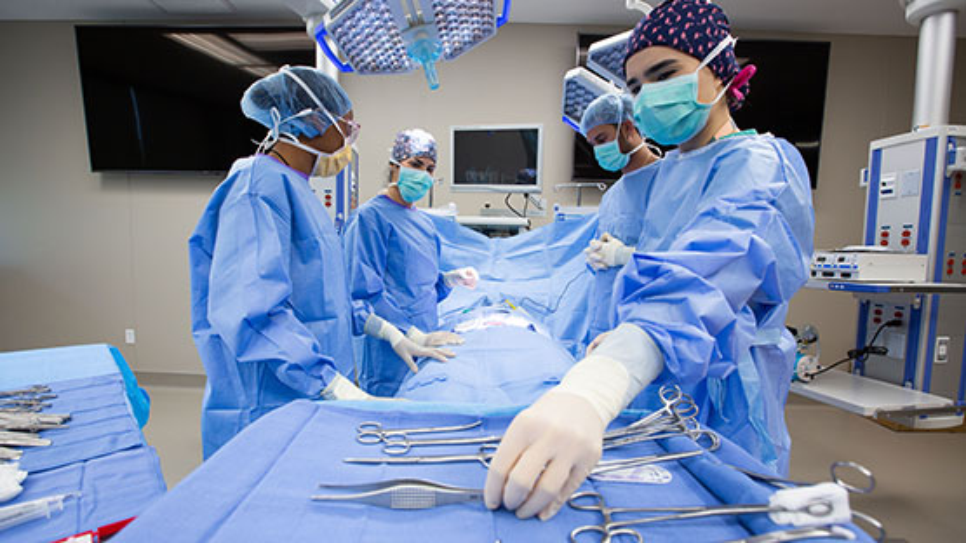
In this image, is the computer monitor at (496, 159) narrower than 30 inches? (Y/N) Y.
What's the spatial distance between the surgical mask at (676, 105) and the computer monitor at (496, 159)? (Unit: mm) They're about 1328 millimetres apart.
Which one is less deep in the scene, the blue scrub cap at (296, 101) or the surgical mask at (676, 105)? The surgical mask sits closer.
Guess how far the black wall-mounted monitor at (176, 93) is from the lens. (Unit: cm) I'd say 273 centimetres.
